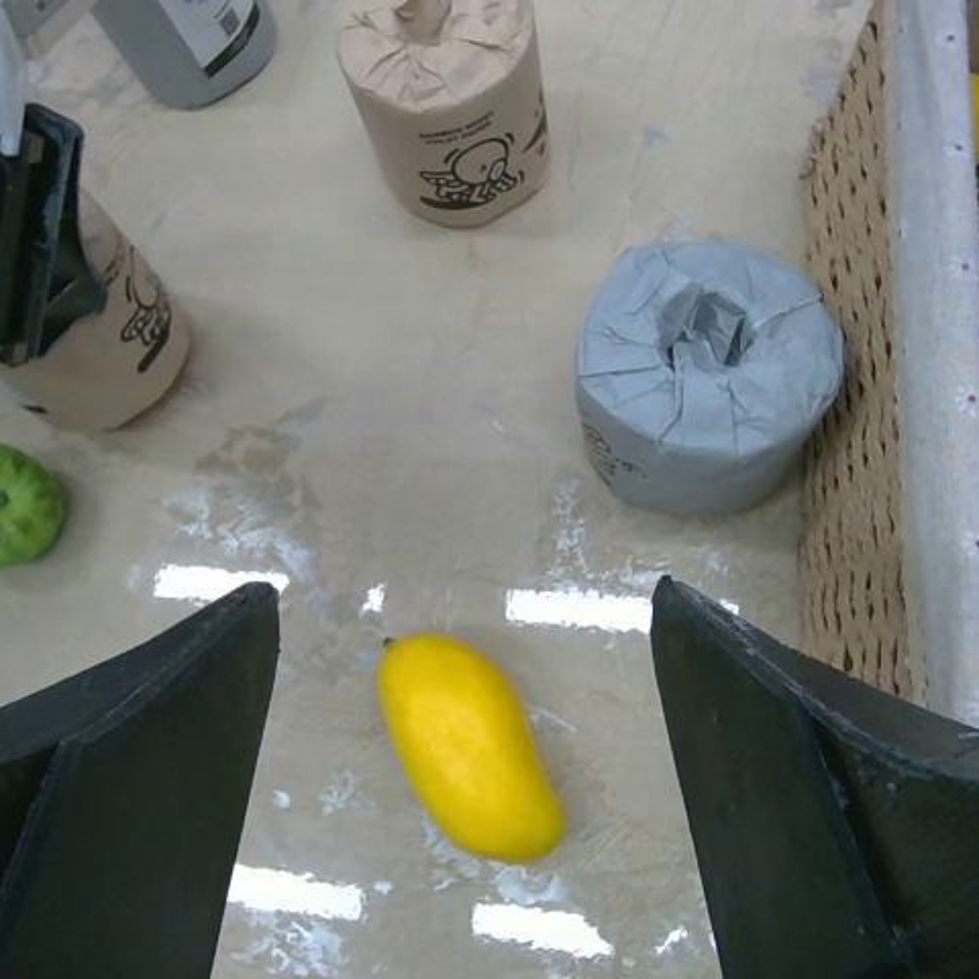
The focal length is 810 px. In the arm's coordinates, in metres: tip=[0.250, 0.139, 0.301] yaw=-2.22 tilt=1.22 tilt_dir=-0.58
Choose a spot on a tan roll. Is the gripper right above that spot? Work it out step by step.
Tan roll: at (441, 72)
Going straight down, the gripper lands at: (561, 718)
Error right in the picture ~ -0.041 m
Error up in the picture ~ 0.305 m
Picture right, in the arm's axes = (cos(yaw), sin(yaw)) = (cos(-2.22), sin(-2.22)) = (-0.605, -0.797)
Picture up, in the arm's axes = (-sin(yaw), cos(yaw)) = (0.797, -0.605)
Move = error right * picture right + error up * picture up = -0.041 * (-0.605, -0.797) + 0.305 * (0.797, -0.605) = (0.268, -0.152) m
Goal = tip + move = (0.250, 0.139) + (0.268, -0.152) = (0.518, -0.013) m
Length of the move = sqrt(0.268**2 + (-0.152)**2) = 0.308 m
Lined up (within 0.02 m)? 0.308 >= 0.02, so no
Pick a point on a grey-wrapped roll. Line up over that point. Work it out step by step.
Grey-wrapped roll: at (708, 362)
Going straight down, the gripper lands at: (561, 718)
Error right in the picture ~ 0.074 m
Error up in the picture ~ 0.137 m
Picture right, in the arm's axes = (cos(yaw), sin(yaw)) = (cos(-2.22), sin(-2.22)) = (-0.605, -0.797)
Picture up, in the arm's axes = (-sin(yaw), cos(yaw)) = (0.797, -0.605)
Move = error right * picture right + error up * picture up = 0.074 * (-0.605, -0.797) + 0.137 * (0.797, -0.605) = (0.064, -0.142) m
Goal = tip + move = (0.250, 0.139) + (0.064, -0.142) = (0.314, -0.003) m
Length of the move = sqrt(0.064**2 + (-0.142)**2) = 0.156 m
Lined up before the move (within 0.02 m)? 0.156 >= 0.02, so no
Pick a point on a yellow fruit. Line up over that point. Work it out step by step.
Yellow fruit: at (455, 712)
Going straight down, the gripper lands at: (561, 718)
Error right in the picture ~ -0.045 m
Error up in the picture ~ 0.000 m
Picture right, in the arm's axes = (cos(yaw), sin(yaw)) = (cos(-2.22), sin(-2.22)) = (-0.605, -0.797)
Picture up, in the arm's axes = (-sin(yaw), cos(yaw)) = (0.797, -0.605)
Move = error right * picture right + error up * picture up = -0.045 * (-0.605, -0.797) + 0.000 * (0.797, -0.605) = (0.027, 0.036) m
Goal = tip + move = (0.250, 0.139) + (0.027, 0.036) = (0.277, 0.175) m
Length of the move = sqrt(0.027**2 + 0.036**2) = 0.045 m
Lined up before the move (within 0.02 m)? 0.045 >= 0.02, so no
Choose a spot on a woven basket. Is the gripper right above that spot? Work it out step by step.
Woven basket: at (904, 531)
Going straight down, the gripper lands at: (561, 718)
Error right in the picture ~ 0.128 m
Error up in the picture ~ 0.050 m
Picture right, in the arm's axes = (cos(yaw), sin(yaw)) = (cos(-2.22), sin(-2.22)) = (-0.605, -0.797)
Picture up, in the arm's axes = (-sin(yaw), cos(yaw)) = (0.797, -0.605)
Move = error right * picture right + error up * picture up = 0.128 * (-0.605, -0.797) + 0.050 * (0.797, -0.605) = (-0.038, -0.132) m
Goal = tip + move = (0.250, 0.139) + (-0.038, -0.132) = (0.212, 0.007) m
Length of the move = sqrt((-0.038)**2 + (-0.132)**2) = 0.137 m
Lined up (within 0.02 m)? 0.137 >= 0.02, so no
